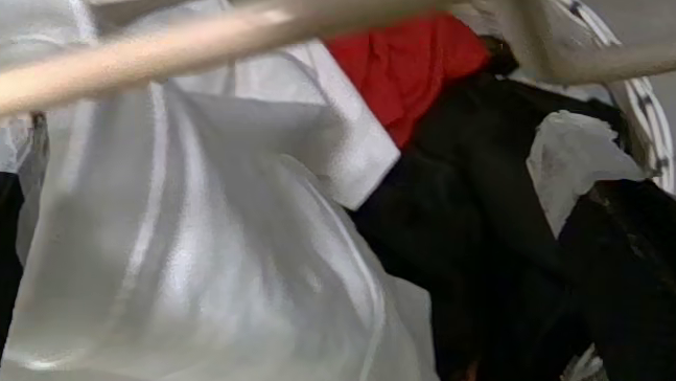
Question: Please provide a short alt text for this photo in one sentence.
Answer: A close view shows a jumble of white, black and red fabric beneath a blurred, pale bar.

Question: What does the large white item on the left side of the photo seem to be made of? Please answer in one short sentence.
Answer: It seems to be made of a smooth, slightly shiny fabric.

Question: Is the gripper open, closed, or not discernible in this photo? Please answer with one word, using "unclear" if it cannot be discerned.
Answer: Unclear

Question: Guess how far the black garment at (475,215) is from the lens. In inches, please. Digits only.
Answer: 19

Question: Tell me the distance from the viewpoint to the point at (643,122). In inches, please. Digits only.
Answer: 17

Question: Estimate the distance from the camera to the red cloth at (403,39). In inches, please. Digits only.
Answer: 19

